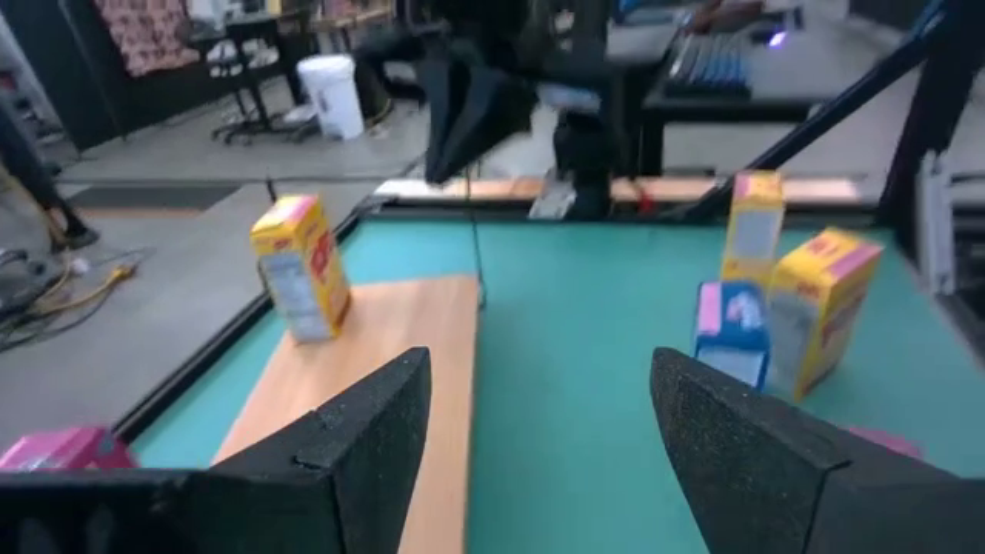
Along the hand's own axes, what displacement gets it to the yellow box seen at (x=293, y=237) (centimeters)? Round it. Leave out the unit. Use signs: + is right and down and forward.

-18, 5, 31

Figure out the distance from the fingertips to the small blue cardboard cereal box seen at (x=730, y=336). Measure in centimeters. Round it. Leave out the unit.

24

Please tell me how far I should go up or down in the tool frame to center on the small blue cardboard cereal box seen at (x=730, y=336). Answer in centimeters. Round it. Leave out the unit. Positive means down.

8

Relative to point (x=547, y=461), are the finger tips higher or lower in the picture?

higher

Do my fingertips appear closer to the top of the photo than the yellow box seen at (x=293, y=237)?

no

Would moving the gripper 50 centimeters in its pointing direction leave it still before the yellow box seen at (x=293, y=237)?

no

